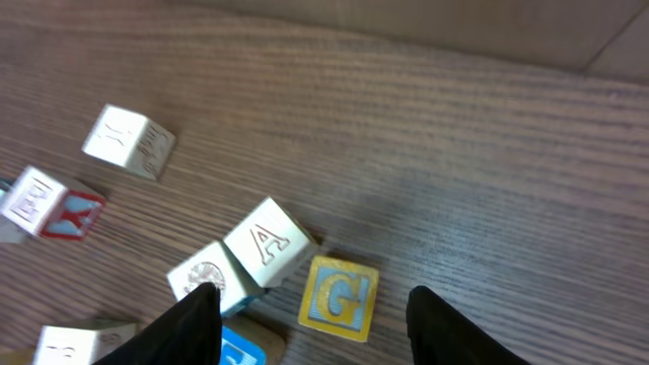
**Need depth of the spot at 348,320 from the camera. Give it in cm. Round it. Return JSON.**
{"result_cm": 13}

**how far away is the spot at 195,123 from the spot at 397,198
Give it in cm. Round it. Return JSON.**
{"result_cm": 14}

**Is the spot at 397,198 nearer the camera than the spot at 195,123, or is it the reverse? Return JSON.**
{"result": "spot at 397,198"}

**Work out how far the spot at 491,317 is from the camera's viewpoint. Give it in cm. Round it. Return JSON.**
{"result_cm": 15}

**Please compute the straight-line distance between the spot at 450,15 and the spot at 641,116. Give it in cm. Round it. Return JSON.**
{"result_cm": 11}

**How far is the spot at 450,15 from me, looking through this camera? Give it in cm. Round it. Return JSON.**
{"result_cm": 18}

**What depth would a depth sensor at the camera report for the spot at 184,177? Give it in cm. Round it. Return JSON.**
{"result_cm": 20}

